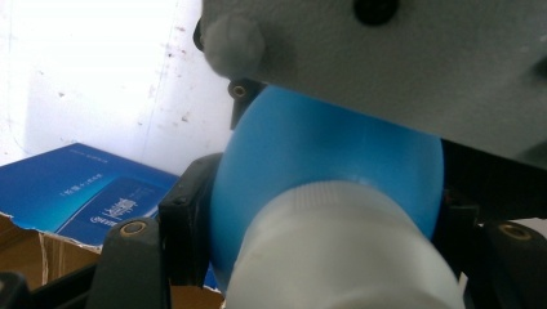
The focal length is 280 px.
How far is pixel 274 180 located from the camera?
2.73 inches

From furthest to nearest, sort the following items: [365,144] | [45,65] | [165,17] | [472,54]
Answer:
[45,65]
[165,17]
[365,144]
[472,54]

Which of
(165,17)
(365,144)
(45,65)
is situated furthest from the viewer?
(45,65)

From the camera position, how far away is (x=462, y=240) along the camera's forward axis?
0.246 feet

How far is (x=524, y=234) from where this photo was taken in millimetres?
68

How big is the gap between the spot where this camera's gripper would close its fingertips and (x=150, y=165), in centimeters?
30.7

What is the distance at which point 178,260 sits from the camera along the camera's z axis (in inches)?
3.04

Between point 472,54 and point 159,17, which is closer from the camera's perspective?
point 472,54

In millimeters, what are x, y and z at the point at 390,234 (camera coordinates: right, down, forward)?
(21, 14, 49)

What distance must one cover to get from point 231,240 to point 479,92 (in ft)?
0.214

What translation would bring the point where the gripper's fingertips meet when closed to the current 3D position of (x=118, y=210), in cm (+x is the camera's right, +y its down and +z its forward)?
(-15.8, 4.5, 15.1)

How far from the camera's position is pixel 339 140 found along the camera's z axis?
6.7 centimetres

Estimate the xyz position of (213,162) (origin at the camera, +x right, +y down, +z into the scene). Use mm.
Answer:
(-22, 3, 101)

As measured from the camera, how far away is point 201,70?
32.9cm

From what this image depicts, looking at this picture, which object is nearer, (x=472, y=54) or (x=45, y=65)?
(x=472, y=54)

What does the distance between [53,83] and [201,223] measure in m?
0.376

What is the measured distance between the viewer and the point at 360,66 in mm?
51

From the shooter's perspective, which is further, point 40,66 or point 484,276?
point 40,66

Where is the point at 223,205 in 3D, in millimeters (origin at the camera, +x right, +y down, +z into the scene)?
(-14, 14, 78)

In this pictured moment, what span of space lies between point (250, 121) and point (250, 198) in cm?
2.2

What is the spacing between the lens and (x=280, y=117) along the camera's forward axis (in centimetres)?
7.3

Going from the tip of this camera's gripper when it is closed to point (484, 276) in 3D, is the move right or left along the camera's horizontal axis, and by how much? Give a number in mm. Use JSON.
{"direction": "right", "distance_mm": 39}

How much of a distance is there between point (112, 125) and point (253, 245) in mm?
365

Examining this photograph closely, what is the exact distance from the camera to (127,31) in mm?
320

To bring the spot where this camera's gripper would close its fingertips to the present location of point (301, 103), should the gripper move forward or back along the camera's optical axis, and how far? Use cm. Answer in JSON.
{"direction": "back", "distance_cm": 4.1}

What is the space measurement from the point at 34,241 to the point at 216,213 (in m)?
0.358

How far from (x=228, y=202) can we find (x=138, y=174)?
0.300 meters
